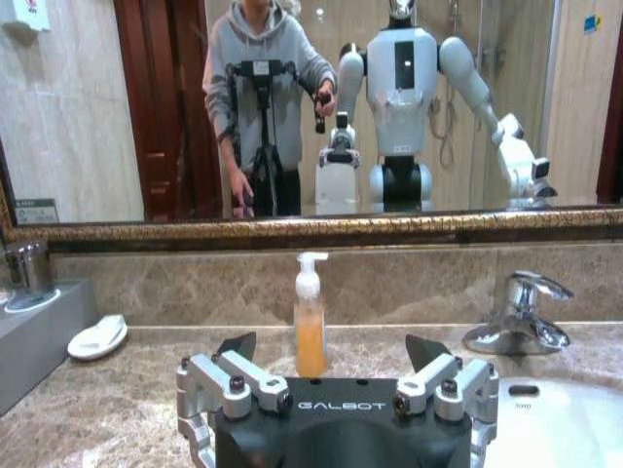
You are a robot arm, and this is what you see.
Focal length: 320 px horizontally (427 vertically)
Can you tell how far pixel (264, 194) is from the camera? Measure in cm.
Somewhere near 123.8cm.
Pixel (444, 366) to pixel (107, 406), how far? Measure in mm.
Close to 445mm.
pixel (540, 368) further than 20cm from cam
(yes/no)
Yes.
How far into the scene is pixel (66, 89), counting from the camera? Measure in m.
Maybe 0.752m.
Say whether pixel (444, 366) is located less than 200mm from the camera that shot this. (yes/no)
Yes.
